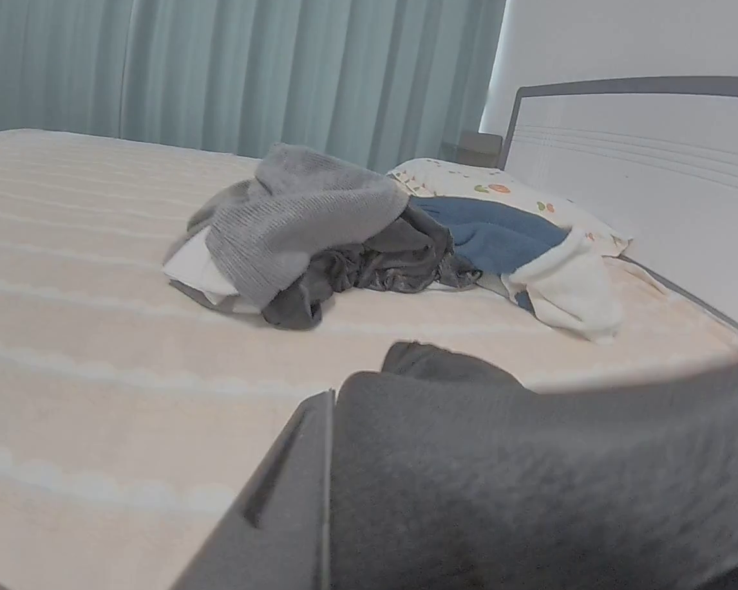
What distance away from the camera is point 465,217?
0.402 meters

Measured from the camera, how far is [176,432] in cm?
16.2

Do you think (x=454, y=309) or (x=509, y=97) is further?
(x=509, y=97)

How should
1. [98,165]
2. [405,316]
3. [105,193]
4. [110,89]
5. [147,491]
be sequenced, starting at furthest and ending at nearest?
1. [110,89]
2. [98,165]
3. [105,193]
4. [405,316]
5. [147,491]

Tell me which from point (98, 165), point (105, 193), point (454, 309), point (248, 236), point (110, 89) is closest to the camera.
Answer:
point (248, 236)

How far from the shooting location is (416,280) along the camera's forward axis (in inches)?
14.85

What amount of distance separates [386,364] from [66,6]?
2.037 metres

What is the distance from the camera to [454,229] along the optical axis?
0.401 meters

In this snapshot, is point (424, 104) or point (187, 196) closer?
point (187, 196)

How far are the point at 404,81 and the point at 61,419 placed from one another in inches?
62.30

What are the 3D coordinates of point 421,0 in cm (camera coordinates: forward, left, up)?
(111.1, -26.4, 126.9)

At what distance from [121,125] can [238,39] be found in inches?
26.78

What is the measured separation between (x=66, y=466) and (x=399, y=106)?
1580 mm

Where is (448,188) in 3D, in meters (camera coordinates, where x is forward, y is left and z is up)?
(0.757, -0.192, 0.246)

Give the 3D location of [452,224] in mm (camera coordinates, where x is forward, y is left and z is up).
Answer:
(404, -104, 84)

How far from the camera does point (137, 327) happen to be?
217mm

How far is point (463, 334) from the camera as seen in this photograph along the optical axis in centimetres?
32.3

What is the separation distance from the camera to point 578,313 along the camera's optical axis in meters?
0.341

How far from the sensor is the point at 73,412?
0.471 feet

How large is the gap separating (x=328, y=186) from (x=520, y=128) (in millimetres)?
1101

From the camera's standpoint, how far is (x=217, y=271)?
24.9cm

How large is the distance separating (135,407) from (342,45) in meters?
1.491

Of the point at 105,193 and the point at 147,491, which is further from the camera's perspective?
the point at 105,193
